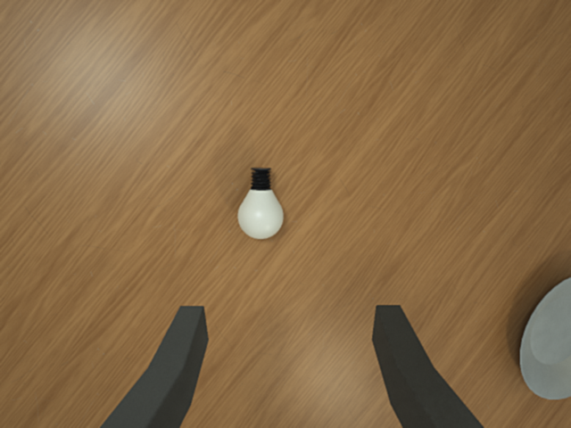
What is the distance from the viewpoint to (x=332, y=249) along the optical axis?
323 mm

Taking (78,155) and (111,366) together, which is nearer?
(78,155)

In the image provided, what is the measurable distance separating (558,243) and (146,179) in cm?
43.8

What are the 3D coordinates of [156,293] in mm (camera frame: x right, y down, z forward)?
(-105, 65, 287)

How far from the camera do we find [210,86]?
0.270 m

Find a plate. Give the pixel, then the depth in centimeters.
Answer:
[549,345], 41.7 centimeters

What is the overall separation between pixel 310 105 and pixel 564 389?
1.472 ft

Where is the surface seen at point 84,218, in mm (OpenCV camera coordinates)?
(-151, 4, 263)

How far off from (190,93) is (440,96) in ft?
0.733

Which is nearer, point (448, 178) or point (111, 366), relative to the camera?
point (111, 366)

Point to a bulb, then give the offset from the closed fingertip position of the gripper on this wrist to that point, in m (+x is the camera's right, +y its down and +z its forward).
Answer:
[260,207], offset (-0.020, -0.045, 0.137)

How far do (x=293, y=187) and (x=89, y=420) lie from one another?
0.257m

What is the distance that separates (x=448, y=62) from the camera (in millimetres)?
321

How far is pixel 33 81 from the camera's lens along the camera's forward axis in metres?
0.240

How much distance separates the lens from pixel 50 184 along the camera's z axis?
25.3 cm

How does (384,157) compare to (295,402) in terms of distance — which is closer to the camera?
(384,157)

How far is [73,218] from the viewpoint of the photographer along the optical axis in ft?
0.857

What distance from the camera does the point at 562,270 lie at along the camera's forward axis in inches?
16.02

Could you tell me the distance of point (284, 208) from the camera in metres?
0.303
